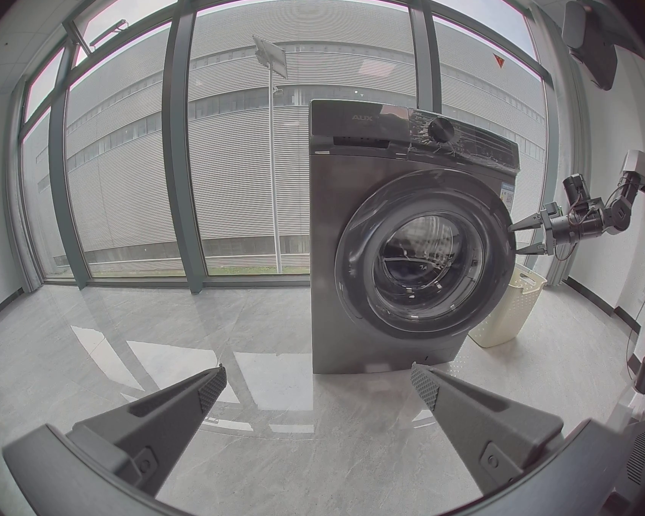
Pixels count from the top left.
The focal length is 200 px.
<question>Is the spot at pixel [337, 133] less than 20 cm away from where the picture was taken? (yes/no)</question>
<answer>No</answer>
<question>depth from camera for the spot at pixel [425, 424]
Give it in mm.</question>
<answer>About 465 mm</answer>
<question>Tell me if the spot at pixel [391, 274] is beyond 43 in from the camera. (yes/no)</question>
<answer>No</answer>
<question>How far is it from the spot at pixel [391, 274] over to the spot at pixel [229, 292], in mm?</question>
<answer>About 1067 mm</answer>
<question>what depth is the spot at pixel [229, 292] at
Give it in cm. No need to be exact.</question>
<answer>About 120 cm</answer>
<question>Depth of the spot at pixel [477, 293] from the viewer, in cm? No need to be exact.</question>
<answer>About 54 cm</answer>
